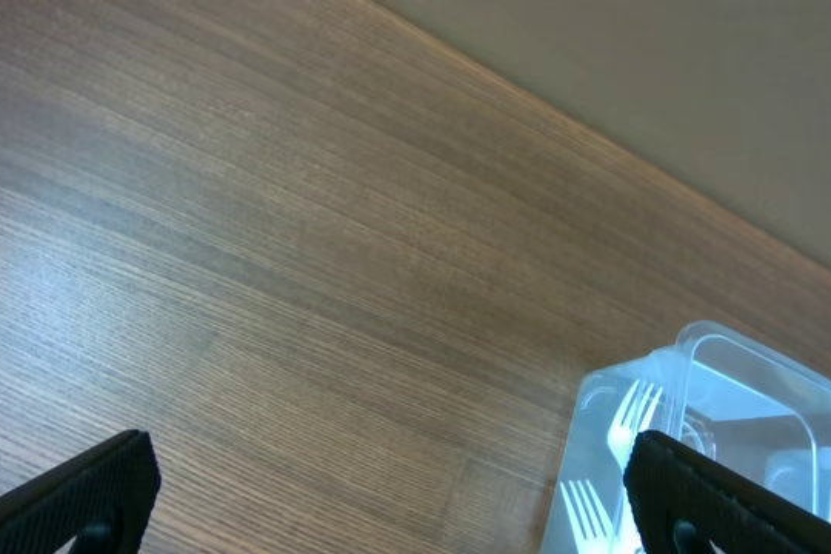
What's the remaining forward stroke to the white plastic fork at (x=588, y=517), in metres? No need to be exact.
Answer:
0.14 m
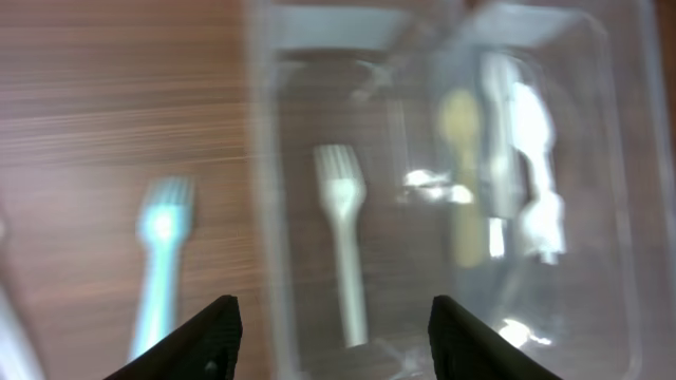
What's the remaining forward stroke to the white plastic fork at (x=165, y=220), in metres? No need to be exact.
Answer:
0.15 m
